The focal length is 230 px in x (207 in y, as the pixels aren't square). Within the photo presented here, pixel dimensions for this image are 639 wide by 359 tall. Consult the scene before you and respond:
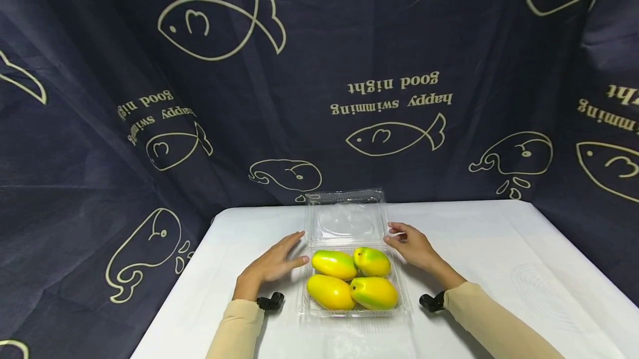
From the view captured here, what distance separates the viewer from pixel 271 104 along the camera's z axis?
0.504 meters

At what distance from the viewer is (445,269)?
45.2 centimetres

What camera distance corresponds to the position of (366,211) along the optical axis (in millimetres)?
682

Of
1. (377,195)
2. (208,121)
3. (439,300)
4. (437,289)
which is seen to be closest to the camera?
(439,300)

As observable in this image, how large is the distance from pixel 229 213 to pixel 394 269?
56.2 cm

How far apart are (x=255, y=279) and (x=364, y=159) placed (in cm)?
39.9

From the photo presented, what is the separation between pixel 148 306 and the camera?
0.521 m

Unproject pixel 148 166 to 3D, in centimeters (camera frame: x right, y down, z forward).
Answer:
(-40.9, -3.6, 55.7)

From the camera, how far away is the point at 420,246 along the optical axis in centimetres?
49.9

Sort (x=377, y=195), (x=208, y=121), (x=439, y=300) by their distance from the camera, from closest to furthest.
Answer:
(x=439, y=300)
(x=208, y=121)
(x=377, y=195)

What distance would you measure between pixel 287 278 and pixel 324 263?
0.117 m

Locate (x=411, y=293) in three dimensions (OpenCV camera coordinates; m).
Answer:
(0.200, 0.276, 0.509)

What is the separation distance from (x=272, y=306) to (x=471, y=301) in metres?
0.374

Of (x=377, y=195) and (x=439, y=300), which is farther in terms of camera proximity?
(x=377, y=195)

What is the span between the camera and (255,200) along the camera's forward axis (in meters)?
0.796

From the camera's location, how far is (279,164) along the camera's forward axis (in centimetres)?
63.8

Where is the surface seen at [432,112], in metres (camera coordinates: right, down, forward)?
(0.247, -0.165, 0.511)

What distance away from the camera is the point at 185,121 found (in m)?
0.641

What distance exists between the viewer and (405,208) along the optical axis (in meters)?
0.749

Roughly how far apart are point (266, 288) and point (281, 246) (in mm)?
122

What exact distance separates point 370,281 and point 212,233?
52.9 cm

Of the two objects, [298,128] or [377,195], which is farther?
[377,195]

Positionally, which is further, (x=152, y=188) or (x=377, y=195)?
(x=377, y=195)
